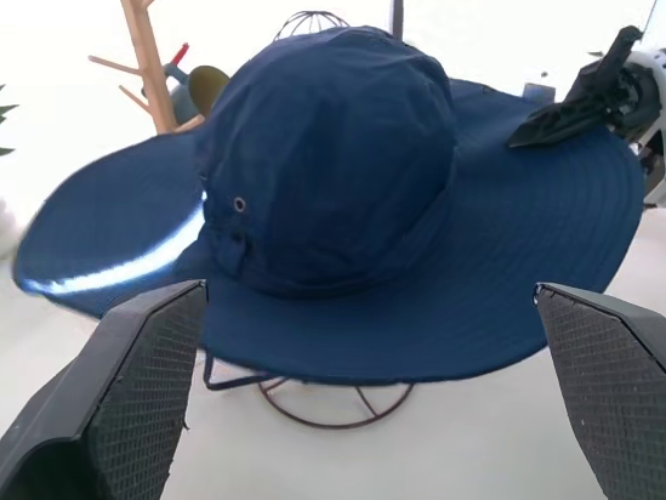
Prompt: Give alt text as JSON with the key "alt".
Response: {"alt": "A navy wide-brimmed hat on a wire stand, with a black robot gripper at its brim"}

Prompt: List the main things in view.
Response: Wide-brimmed hat, wire stand, wooden rack, robot grippers

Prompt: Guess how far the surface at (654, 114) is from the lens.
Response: I'd say 314 millimetres.

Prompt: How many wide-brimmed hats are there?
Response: One

